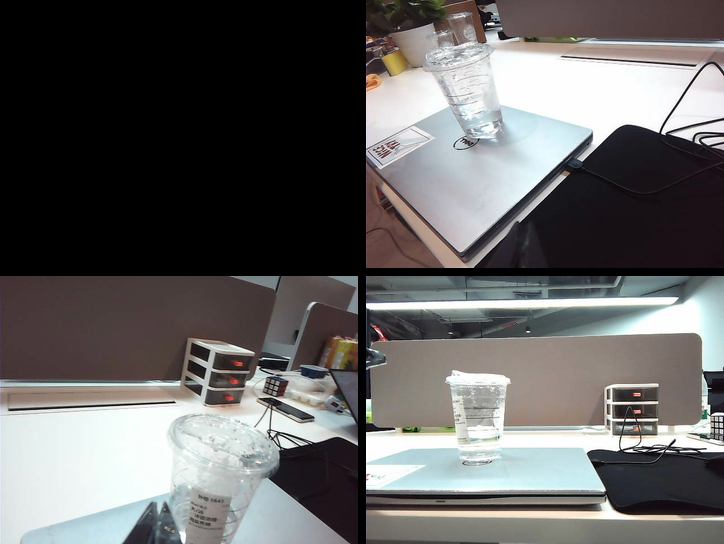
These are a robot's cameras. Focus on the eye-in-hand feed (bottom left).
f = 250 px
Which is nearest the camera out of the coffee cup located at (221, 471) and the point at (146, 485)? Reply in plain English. Comparing the coffee cup located at (221, 471) with the point at (146, 485), the nearer to the camera is the coffee cup located at (221, 471).
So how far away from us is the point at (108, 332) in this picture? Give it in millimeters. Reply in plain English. Seen from the camera, the point at (108, 332) lies at a depth of 646 millimeters.
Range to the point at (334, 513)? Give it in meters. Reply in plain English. Measured from the camera, the point at (334, 513) is 0.362 meters away.
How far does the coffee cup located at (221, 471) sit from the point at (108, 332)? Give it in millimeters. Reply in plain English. Straight-line distance, the point at (108, 332) to the coffee cup located at (221, 471): 566 millimeters.
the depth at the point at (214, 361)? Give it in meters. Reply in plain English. The point at (214, 361) appears at a camera distance of 0.653 meters.
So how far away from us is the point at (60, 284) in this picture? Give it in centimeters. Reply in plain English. Looking through the camera, the point at (60, 284) is about 55.2 centimeters away.
